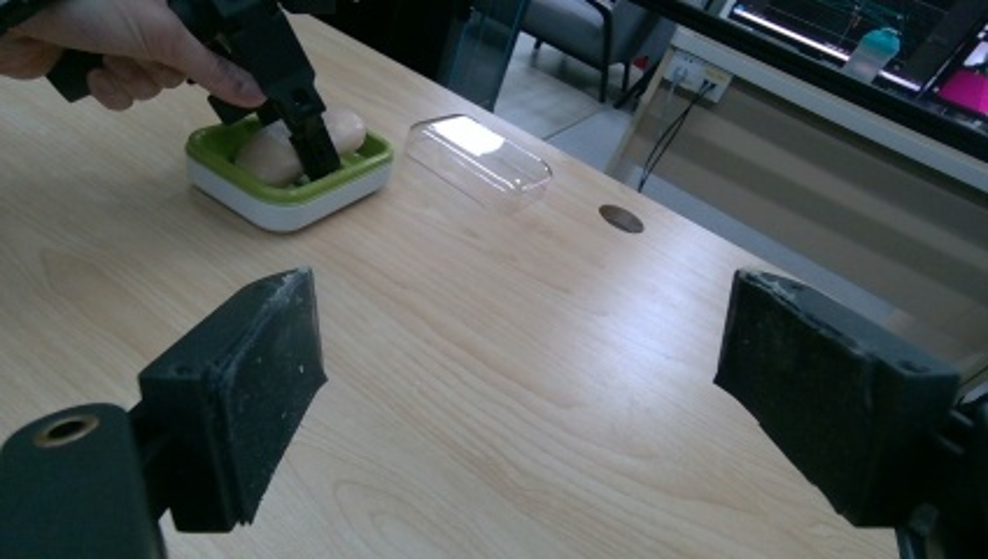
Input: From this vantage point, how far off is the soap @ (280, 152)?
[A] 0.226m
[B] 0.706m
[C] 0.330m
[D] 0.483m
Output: [C]
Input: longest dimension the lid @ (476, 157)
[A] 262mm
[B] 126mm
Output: [B]
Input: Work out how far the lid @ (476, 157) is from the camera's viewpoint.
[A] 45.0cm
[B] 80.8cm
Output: [A]
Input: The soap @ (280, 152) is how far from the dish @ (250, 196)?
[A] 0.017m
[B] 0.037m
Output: [B]
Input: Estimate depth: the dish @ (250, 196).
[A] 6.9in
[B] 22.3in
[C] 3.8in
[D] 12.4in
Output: [D]
